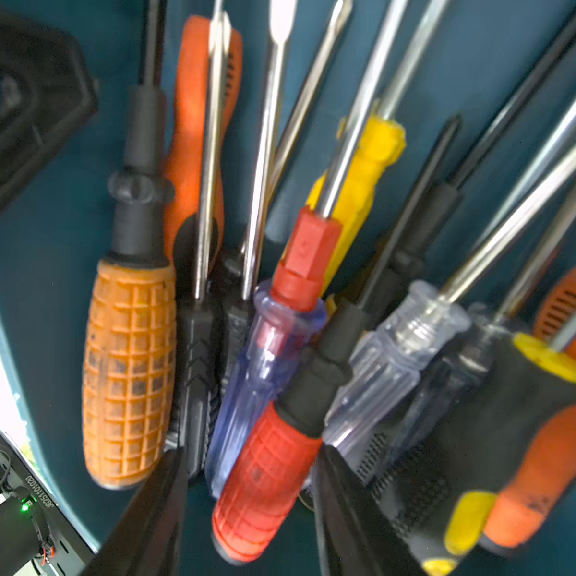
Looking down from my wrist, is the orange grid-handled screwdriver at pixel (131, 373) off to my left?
yes
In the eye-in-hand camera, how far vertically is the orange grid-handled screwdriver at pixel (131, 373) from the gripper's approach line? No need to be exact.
26 mm up
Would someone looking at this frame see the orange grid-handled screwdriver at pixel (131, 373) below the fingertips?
no
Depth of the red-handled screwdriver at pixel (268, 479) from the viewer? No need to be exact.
roughly 88 mm
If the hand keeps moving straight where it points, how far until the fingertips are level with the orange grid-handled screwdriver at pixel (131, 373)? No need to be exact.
roughly 8 mm
